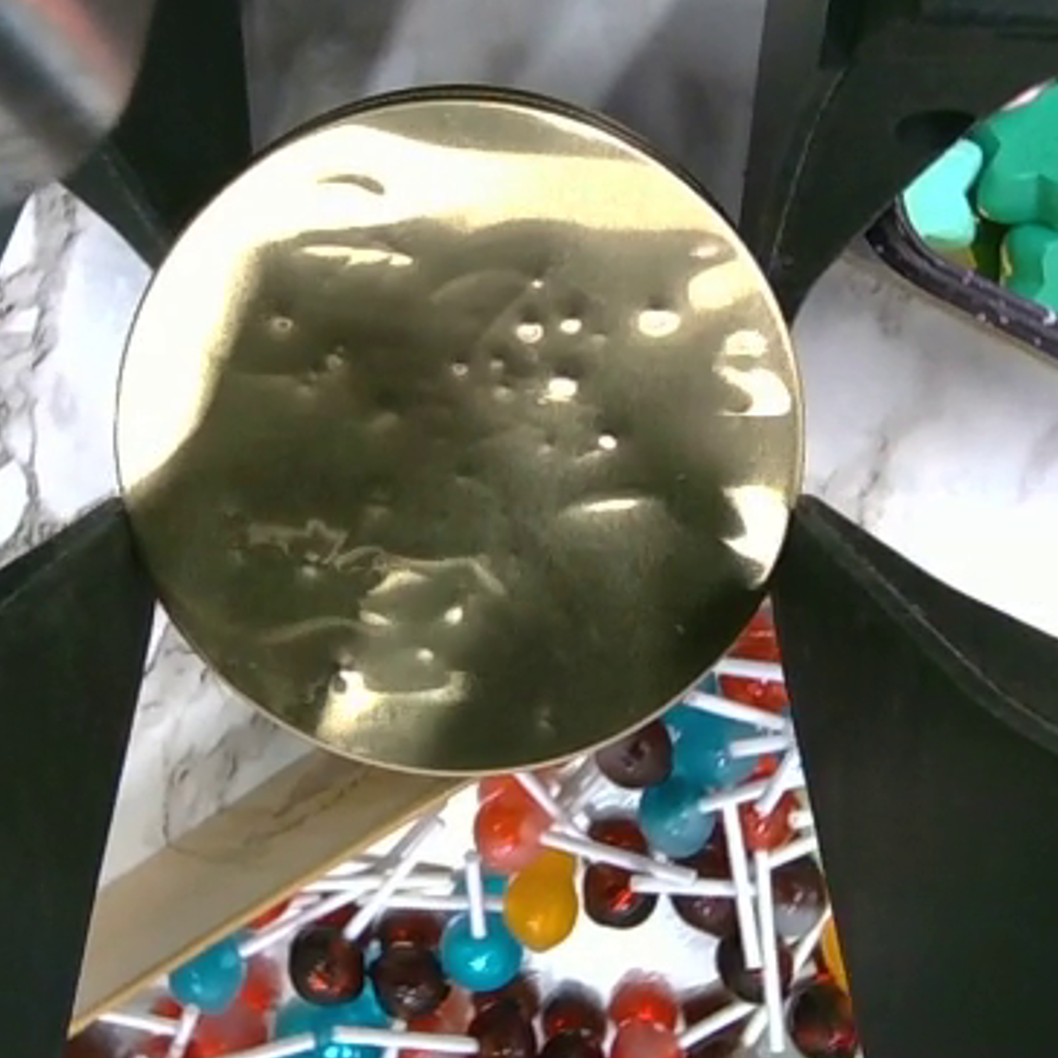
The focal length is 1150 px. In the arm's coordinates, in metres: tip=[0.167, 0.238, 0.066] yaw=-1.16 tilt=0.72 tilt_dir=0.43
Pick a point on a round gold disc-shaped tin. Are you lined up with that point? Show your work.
Round gold disc-shaped tin: pixel (460, 411)
Going straight down, the gripper lands at: (464, 526)
Offset right in the picture ≈ 0.000 m
Offset up in the picture ≈ 0.017 m
Picture right, in the arm's axes = (cos(yaw), sin(yaw)) = (cos(-1.16), sin(-1.16)) = (0.399, -0.917)
Picture up, in the arm's axes = (-sin(yaw), cos(yaw)) = (0.917, 0.399)
Move = offset right × picture right + offset up × picture up = 0.000 × (0.399, -0.917) + 0.017 × (0.917, 0.399) = (0.016, 0.007) m
Target = tip + move = (0.167, 0.238) + (0.016, 0.007) = (0.183, 0.245) m
Distance to move = √(0.016² + 0.007²) = 0.017 m
Lined up (within 0.02 m)? 0.017 < 0.02, so yes
